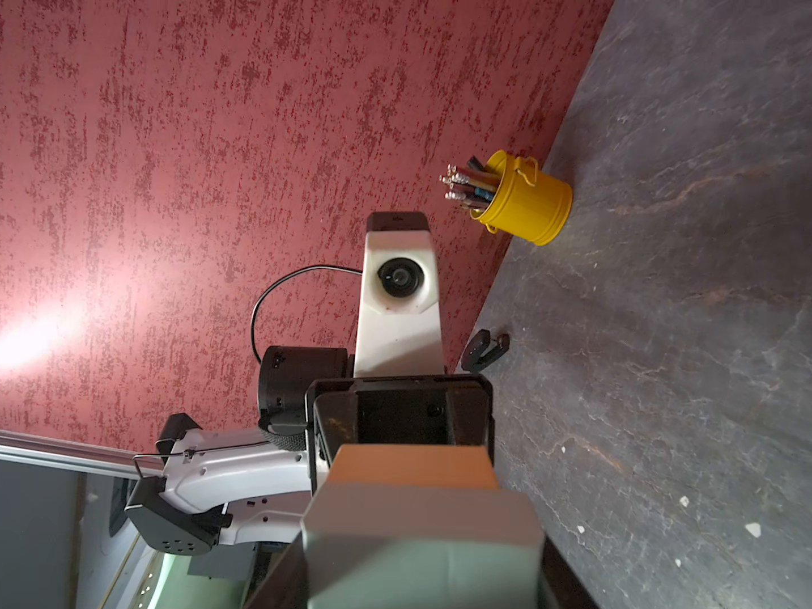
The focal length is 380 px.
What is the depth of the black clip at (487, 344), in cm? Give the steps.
Physical size ≈ 8.6 cm
Edges: (461, 365), (503, 333)
Size in the image = √((503 − 461)² + (365 − 333)²) = 53 px
Depth = focal length × physical size ÷ size in the image = 380 × 8.6 ÷ 53 = 61.7 cm
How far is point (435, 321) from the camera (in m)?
0.19
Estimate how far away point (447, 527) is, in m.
0.08
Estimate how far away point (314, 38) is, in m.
0.54
